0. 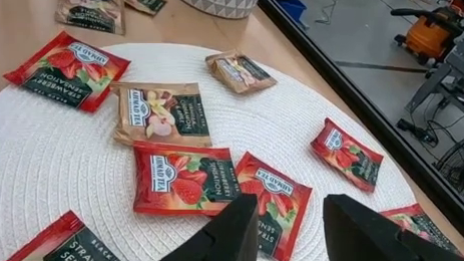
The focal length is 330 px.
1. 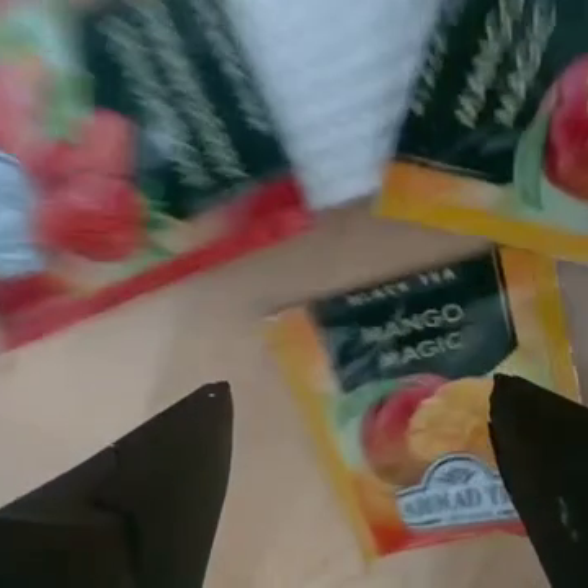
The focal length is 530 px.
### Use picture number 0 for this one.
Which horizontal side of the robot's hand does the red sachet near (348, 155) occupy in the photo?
right

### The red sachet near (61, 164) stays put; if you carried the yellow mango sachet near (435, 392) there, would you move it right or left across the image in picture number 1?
left

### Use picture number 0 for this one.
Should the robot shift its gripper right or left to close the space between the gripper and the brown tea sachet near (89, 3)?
left

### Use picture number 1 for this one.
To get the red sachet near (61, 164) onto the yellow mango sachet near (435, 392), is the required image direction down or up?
down

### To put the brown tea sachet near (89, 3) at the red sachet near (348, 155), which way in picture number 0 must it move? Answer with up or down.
down

